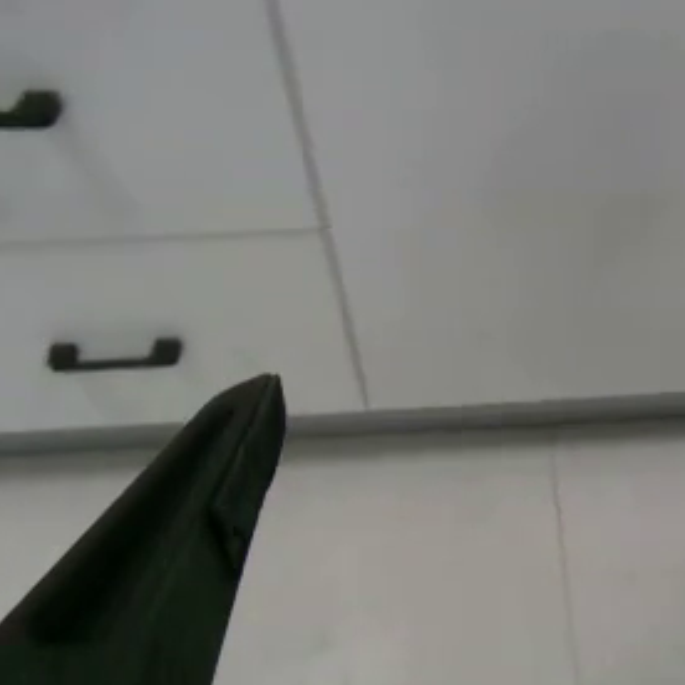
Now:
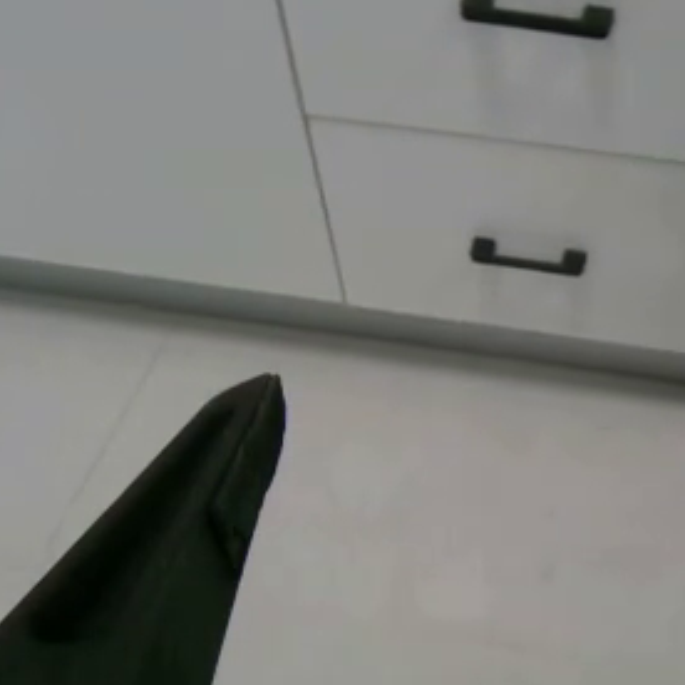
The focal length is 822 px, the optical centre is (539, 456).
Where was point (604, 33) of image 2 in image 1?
[52, 119]
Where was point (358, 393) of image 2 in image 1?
[10, 521]
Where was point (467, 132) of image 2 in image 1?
out of view
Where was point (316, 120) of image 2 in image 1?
out of view
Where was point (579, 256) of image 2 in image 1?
[172, 344]
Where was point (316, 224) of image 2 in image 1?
out of view
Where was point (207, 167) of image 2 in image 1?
out of view
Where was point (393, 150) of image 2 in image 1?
out of view
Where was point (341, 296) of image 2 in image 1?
out of view
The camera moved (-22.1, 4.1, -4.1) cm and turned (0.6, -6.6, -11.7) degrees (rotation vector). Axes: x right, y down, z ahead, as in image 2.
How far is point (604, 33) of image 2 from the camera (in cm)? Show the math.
Match in image 1: (52, 119)
Lens distortion: too large to triangulate
Depth ≈ 52.5 cm
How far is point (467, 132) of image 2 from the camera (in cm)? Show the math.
Match in image 1: out of view, so can't triangulate
Depth ≈ 62.0 cm
